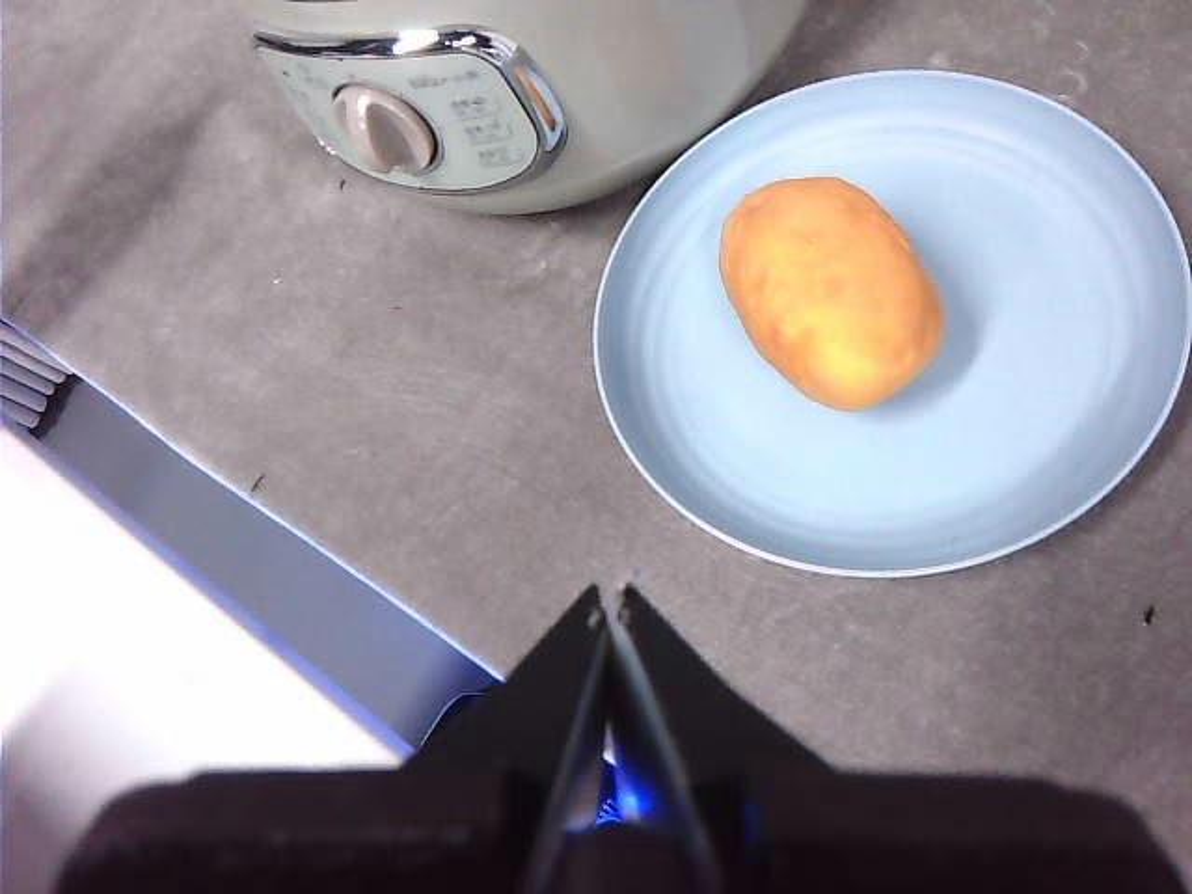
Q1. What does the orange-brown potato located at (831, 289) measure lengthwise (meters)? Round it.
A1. ~0.08 meters

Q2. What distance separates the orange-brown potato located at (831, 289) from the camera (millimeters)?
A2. ~266 millimeters

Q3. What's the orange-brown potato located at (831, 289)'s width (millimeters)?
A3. ~58 millimeters

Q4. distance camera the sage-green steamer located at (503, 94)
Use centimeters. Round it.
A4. ~29 centimeters

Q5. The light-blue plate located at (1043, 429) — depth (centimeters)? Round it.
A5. ~28 centimeters

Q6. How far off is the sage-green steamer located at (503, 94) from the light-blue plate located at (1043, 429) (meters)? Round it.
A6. ~0.22 meters

